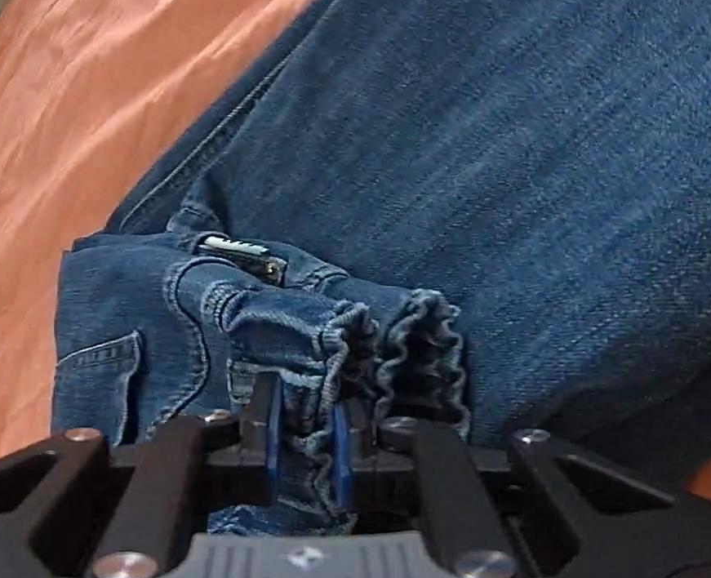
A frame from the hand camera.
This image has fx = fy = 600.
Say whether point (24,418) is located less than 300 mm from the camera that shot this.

no

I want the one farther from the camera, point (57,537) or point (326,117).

point (326,117)

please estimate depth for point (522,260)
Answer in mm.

167

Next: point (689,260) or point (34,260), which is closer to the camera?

point (689,260)

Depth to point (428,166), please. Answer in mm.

197

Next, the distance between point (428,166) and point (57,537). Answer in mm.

162

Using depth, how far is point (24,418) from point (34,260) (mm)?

123

